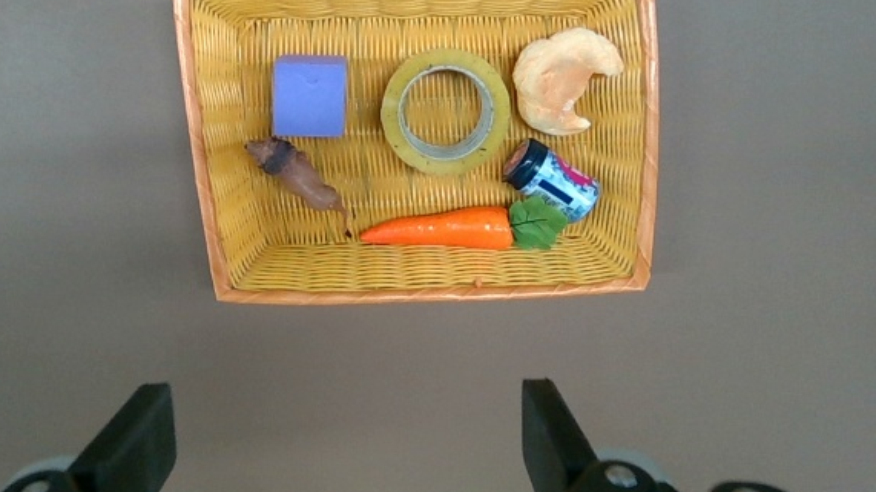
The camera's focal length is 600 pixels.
Query: How far should the jaws open to grab the tape located at column 401, row 111?
[A] 6.2 inches [B] 12.8 inches [C] 9.0 inches [D] 4.3 inches
Result: [D] 4.3 inches
